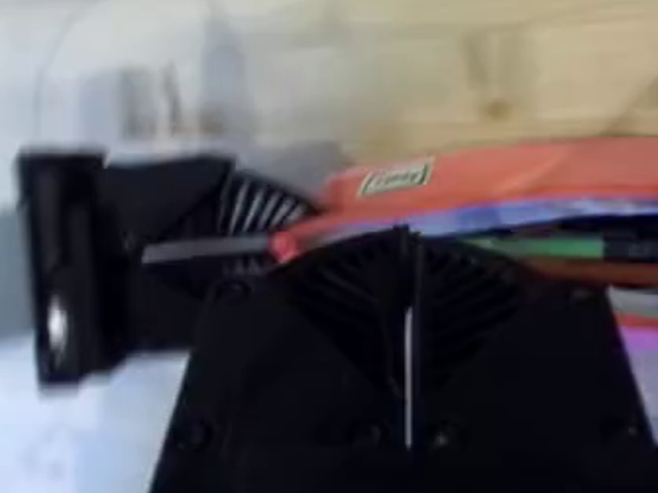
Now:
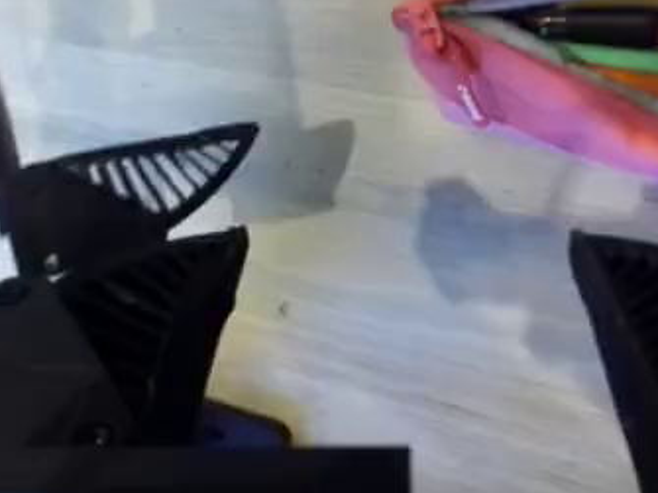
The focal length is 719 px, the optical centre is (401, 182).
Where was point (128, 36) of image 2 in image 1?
hidden
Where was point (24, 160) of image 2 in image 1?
out of view
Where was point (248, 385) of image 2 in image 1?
out of view
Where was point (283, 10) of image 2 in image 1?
hidden
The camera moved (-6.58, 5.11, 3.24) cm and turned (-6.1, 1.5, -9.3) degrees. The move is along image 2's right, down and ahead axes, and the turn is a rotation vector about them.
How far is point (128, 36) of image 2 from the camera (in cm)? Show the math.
Same point in image 1: hidden, so can't triangulate
Estimated depth ≈ 43.6 cm
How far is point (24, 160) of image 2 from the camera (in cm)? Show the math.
Same point in image 1: out of view, so can't triangulate
Estimated depth ≈ 47.2 cm
